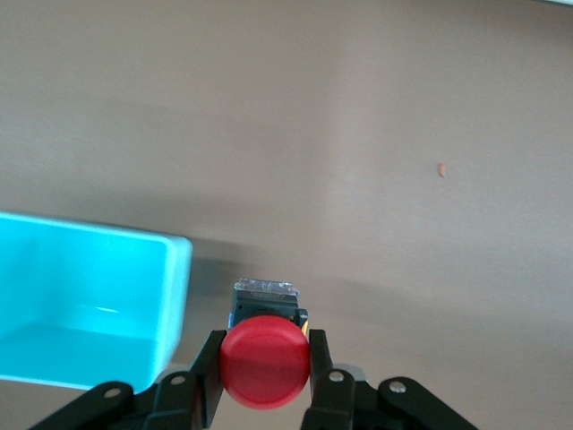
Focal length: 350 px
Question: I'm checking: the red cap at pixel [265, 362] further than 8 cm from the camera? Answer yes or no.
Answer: yes

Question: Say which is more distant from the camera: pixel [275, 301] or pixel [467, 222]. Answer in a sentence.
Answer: I think pixel [467, 222].

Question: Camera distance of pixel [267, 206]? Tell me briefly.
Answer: Maybe 29.8 cm.

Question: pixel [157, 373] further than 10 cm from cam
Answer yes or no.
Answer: yes

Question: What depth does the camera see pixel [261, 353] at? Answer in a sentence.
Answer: The depth is 13.8 cm.

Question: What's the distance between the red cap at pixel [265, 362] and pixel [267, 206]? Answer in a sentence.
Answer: I get 17.4 cm.

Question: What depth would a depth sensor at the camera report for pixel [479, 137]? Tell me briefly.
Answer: Looks like 29.9 cm.

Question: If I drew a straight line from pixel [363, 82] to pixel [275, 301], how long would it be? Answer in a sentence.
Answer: That's roughly 21.1 cm.

